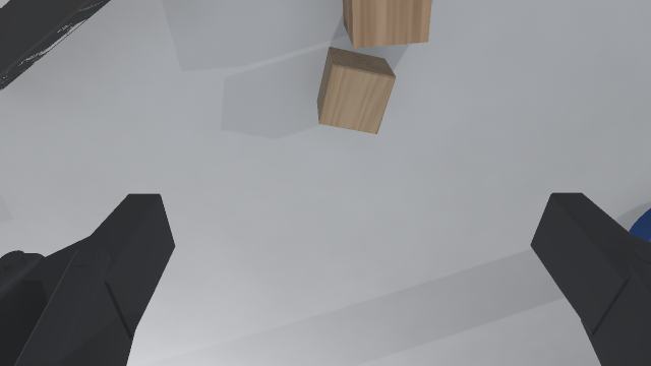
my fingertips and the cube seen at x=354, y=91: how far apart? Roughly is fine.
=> About 4 inches.
